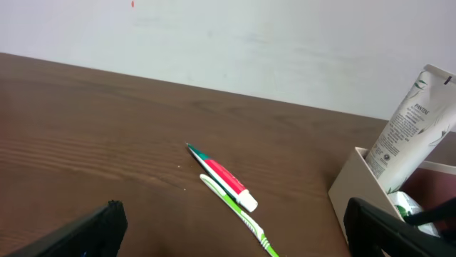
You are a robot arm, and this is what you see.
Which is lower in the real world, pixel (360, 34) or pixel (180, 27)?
Pixel (180, 27)
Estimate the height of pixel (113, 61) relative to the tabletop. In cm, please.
Roughly 2.7 centimetres
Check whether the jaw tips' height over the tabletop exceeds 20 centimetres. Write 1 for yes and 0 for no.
0
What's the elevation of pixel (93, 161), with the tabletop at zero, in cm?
Roughly 0.0 centimetres
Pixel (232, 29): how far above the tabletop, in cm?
Roughly 15.7 centimetres
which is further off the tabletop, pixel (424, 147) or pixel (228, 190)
Pixel (424, 147)
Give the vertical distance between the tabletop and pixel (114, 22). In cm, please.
Roughly 12.2 centimetres
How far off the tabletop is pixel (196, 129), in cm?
Roughly 0.0 centimetres
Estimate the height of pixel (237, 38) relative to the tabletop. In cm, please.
Roughly 14.0 centimetres
